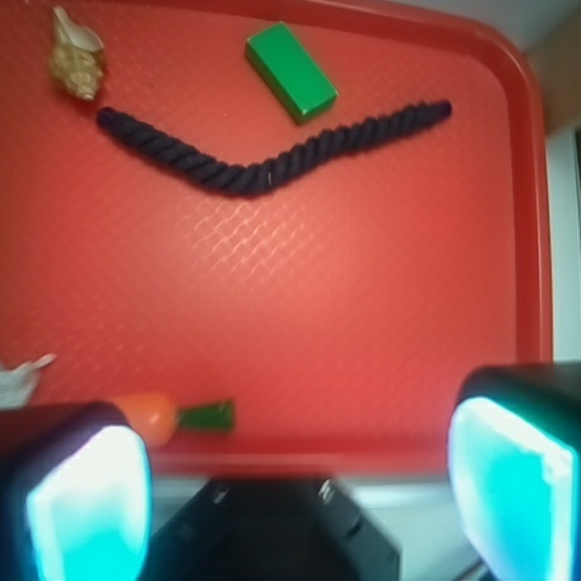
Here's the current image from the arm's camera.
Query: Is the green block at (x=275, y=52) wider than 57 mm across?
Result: no
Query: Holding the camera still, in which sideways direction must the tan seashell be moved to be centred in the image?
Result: right
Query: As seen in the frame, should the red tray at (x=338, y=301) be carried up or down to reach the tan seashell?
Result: up
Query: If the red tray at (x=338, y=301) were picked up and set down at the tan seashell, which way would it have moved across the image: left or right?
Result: left
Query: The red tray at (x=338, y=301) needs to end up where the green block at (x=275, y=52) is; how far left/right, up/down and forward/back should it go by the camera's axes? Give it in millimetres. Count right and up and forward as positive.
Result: -38, +153, -5
